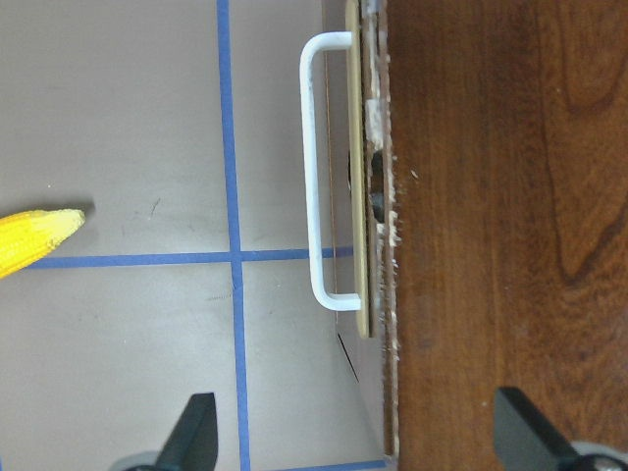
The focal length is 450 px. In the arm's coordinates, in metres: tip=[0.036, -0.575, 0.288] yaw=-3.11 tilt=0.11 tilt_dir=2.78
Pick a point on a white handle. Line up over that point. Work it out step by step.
White handle: pixel (328, 41)
Spot straight below the gripper: (316, 297)
Offset right in the picture ≈ 0.010 m
Offset up in the picture ≈ 0.152 m
Picture right, in the arm's axes = (cos(yaw), sin(yaw)) = (cos(-3.11), sin(-3.11)) = (-1.000, -0.032)
Picture up, in the arm's axes = (-sin(yaw), cos(yaw)) = (0.032, -1.000)
Move = offset right * picture right + offset up * picture up = 0.010 * (-1.000, -0.032) + 0.152 * (0.032, -1.000) = (-0.005, -0.152) m
New position = tip + move = (0.036, -0.575) + (-0.005, -0.152) = (0.031, -0.727) m
Length of the move = sqrt((-0.005)^2 + (-0.152)^2) = 0.152 m
Lined up before moving (within 0.02 m)? 0.152 >= 0.02, so no
